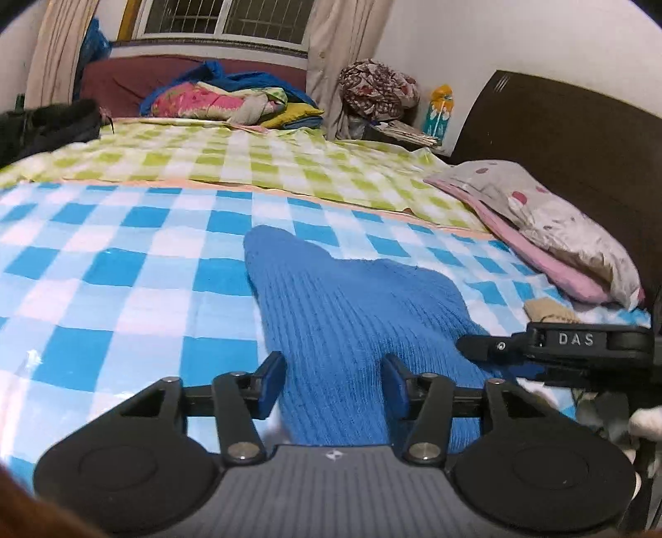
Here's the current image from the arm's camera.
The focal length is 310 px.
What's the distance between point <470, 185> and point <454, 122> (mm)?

1044

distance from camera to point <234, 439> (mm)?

63

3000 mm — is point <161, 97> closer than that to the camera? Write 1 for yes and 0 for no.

1

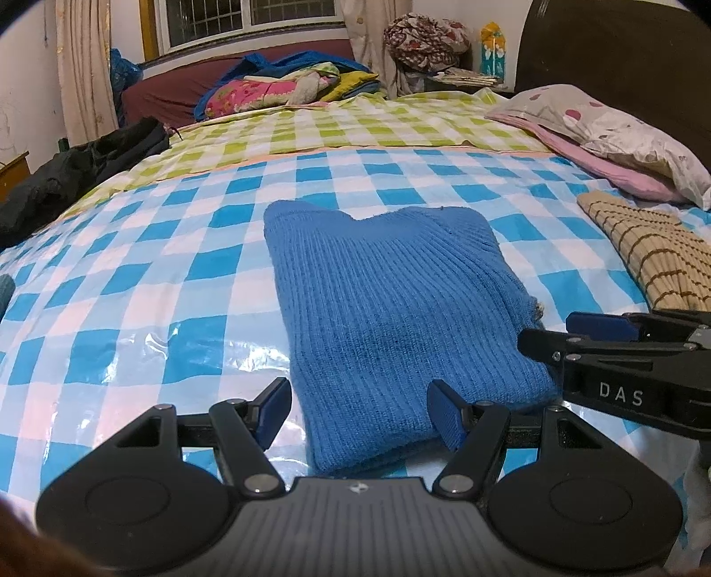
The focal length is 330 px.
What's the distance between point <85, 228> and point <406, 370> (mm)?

590

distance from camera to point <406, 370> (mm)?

164

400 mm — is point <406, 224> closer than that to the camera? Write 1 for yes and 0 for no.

1

